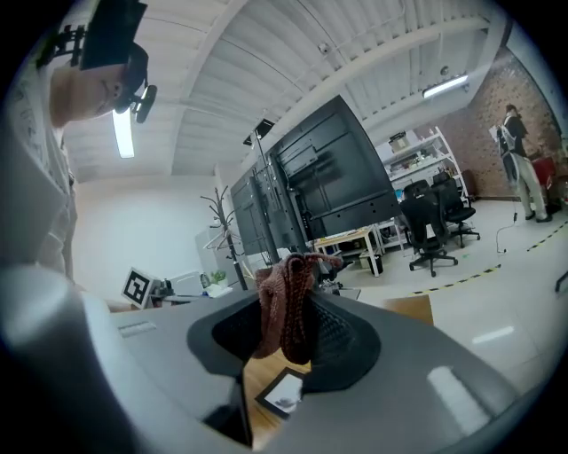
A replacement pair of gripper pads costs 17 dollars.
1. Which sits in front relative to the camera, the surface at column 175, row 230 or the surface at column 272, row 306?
surface at column 272, row 306
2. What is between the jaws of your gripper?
A bunched reddish-brown cloth is between the gripper's jaws.
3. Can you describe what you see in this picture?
A wide-angle view from a gripper holding a reddish-brown cloth in a bright workspace, with large black screens on a stand, office chairs, shelves and people around.
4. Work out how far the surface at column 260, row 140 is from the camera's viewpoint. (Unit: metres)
0.78
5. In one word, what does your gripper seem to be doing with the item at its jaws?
Holding
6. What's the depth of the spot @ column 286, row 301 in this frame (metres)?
0.09
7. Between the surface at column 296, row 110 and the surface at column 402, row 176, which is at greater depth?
surface at column 402, row 176
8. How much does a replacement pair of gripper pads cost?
17 dollars
